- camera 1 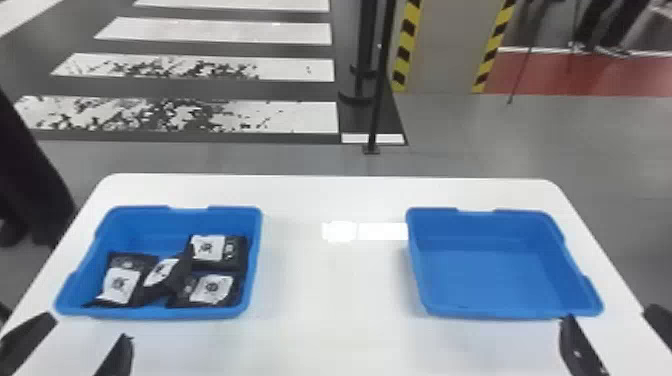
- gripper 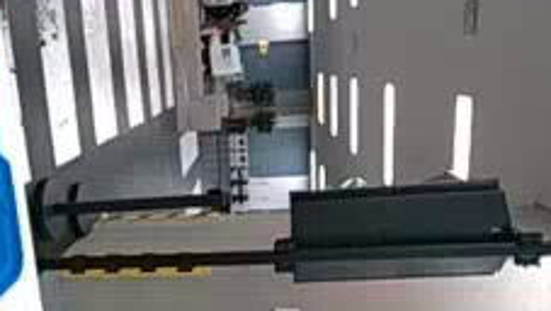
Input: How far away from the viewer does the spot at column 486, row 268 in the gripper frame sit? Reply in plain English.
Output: The camera is 1.95 m from the spot at column 486, row 268 in the gripper frame.
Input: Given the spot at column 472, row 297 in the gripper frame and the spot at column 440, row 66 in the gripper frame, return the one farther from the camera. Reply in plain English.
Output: The spot at column 440, row 66 in the gripper frame is the farther one.
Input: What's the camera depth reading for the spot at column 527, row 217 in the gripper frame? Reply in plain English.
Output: Approximately 3.21 m.
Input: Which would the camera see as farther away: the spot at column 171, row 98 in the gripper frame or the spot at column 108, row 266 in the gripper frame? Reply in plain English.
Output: The spot at column 171, row 98 in the gripper frame sits farther back.
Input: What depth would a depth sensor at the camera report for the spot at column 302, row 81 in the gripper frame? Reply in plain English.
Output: Approximately 12.46 m.
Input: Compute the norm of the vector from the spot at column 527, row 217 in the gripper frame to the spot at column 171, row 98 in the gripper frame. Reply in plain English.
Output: Somewhere around 4.37 m.
